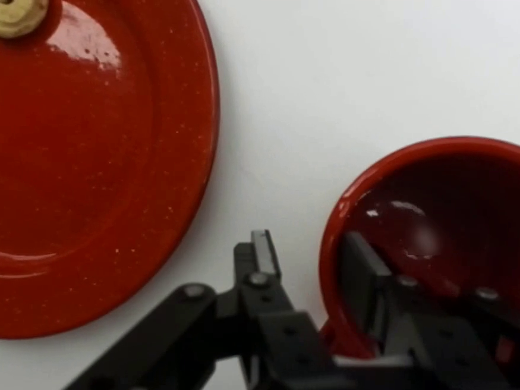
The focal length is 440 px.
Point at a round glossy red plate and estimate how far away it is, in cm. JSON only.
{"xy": [15, 232], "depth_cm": 27.1}
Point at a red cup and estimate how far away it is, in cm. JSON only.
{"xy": [477, 217], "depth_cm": 20.8}
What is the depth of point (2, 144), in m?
0.27
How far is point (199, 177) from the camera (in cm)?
23.4
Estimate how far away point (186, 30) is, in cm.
23.3
